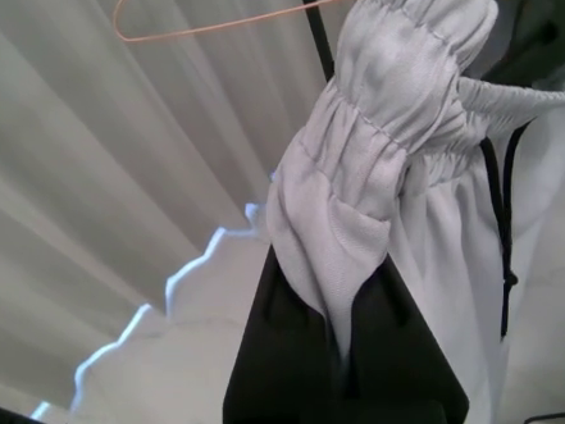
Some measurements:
Prompt: Compute the depth of the point at (516, 349) in camera coordinates.
Response: About 1.016 m from the camera.

Prompt: In this picture, how far from the camera is the point at (37, 80)?
Response: I'd say 0.952 m.

Prompt: What's the depth of the point at (50, 153) in this frame?
Response: 1.036 m, roughly.

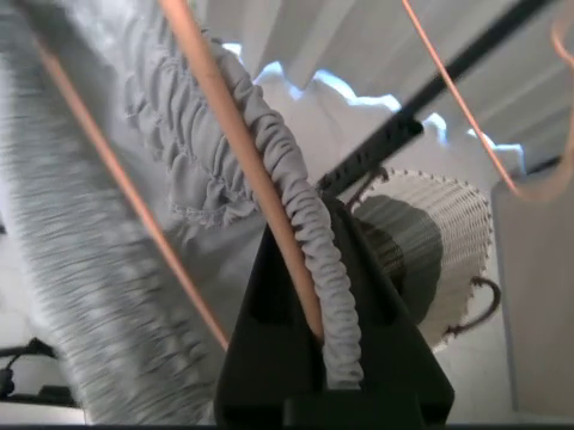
Prompt: Compute the depth of the point at (531, 362) in camera coordinates.
Response: About 1.244 m from the camera.

Prompt: In this picture, how far from the camera is the point at (531, 296)?
Response: I'd say 1.290 m.

Prompt: What's the depth of the point at (343, 71) in this frame?
Response: 1.288 m, roughly.

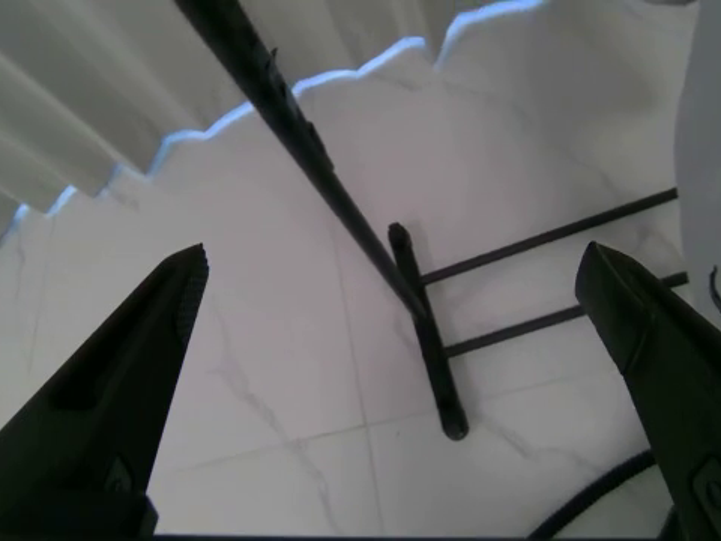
Prompt: Compute the depth of the point at (323, 391) in camera coordinates.
Response: About 0.879 m from the camera.

Prompt: In this picture, how far from the camera is the point at (580, 158)?
Response: I'd say 0.901 m.

Prompt: What's the depth of the point at (2, 314) in this frame?
Response: 1.239 m, roughly.

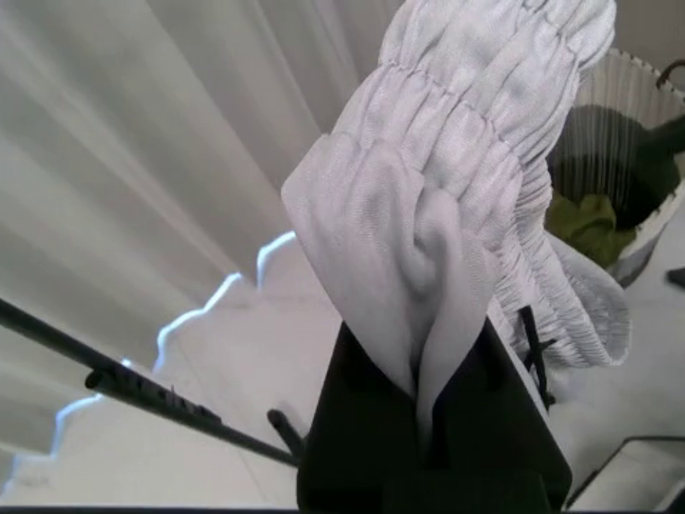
Prompt: Compute the depth of the point at (320, 40) in camera coordinates.
Response: About 1.192 m from the camera.

Prompt: In this picture, how far from the camera is the point at (137, 152)?
Response: I'd say 1.104 m.

Prompt: What's the depth of the point at (270, 250) in this frame?
Response: 1.564 m, roughly.

